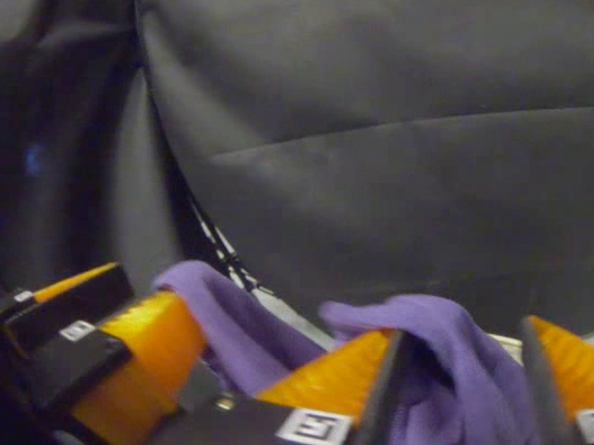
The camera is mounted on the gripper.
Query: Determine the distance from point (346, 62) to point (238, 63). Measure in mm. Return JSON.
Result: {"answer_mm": 183}
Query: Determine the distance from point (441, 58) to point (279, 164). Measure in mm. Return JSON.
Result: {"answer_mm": 327}
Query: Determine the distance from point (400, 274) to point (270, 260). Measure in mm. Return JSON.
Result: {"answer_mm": 270}
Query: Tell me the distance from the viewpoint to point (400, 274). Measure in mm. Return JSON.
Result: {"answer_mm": 671}
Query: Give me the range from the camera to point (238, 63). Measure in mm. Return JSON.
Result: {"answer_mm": 527}
